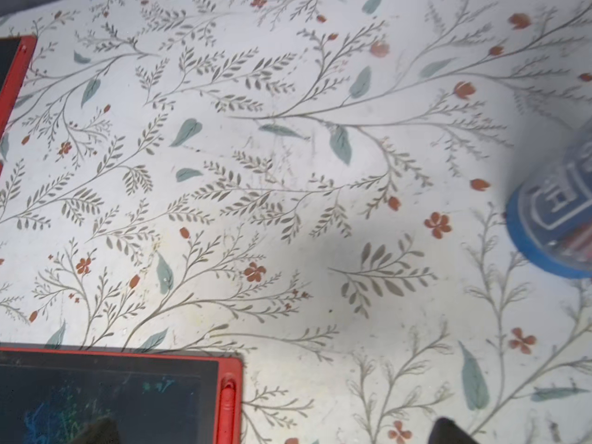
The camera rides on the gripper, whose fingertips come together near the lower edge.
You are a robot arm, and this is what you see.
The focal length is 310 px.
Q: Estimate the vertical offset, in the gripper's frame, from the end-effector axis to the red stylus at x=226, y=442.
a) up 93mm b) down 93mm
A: b
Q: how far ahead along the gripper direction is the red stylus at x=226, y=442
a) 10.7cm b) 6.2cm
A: b
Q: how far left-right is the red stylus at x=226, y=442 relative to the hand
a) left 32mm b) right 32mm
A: a
